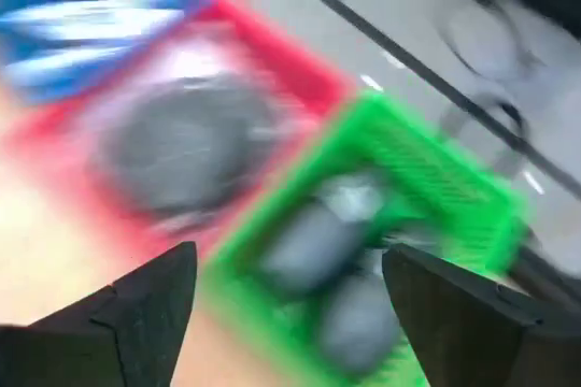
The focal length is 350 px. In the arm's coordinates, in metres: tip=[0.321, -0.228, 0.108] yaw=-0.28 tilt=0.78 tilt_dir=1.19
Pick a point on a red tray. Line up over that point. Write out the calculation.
Red tray: at (53, 159)
Going straight down, the gripper lands at: (255, 299)
Offset right in the image ≈ -0.127 m
Offset up in the image ≈ 0.079 m
Image right, in the arm's axes = (cos(yaw), sin(yaw)) = (cos(-0.28), sin(-0.28)) = (0.961, -0.276)
Image up, in the arm's axes = (-sin(yaw), cos(yaw)) = (0.276, 0.961)
Move = offset right * image right + offset up * image up = -0.127 * (0.961, -0.276) + 0.079 * (0.276, 0.961) = (-0.100, 0.111) m
New position = tip + move = (0.321, -0.228) + (-0.100, 0.111) = (0.221, -0.117) m
Length of the move = sqrt((-0.100)^2 + 0.111^2) = 0.149 m
Already lined up (within 0.02 m)? 0.149 >= 0.02, so no
